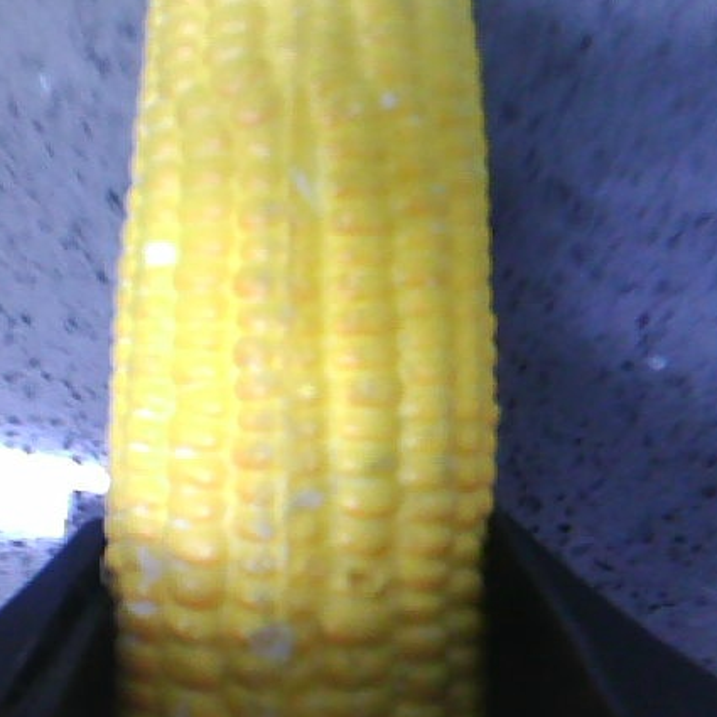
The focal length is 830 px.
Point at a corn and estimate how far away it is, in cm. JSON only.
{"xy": [304, 412], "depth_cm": 8.6}
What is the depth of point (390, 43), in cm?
9.6
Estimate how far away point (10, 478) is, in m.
0.157
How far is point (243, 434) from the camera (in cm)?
8.5
